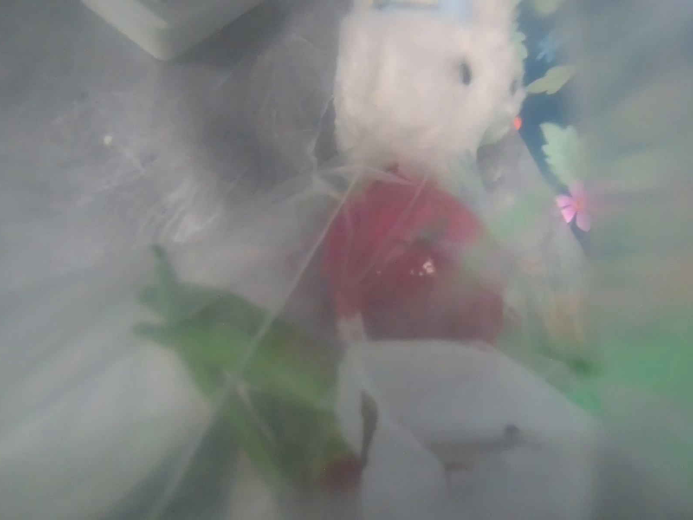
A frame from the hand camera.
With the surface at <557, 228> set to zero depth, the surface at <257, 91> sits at -102 mm.
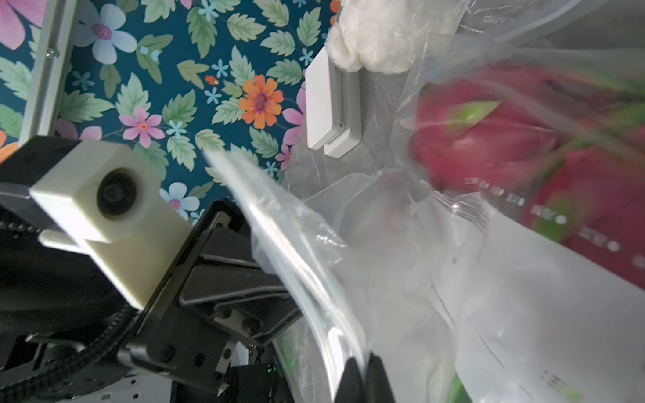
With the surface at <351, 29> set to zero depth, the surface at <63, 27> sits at 183 mm.
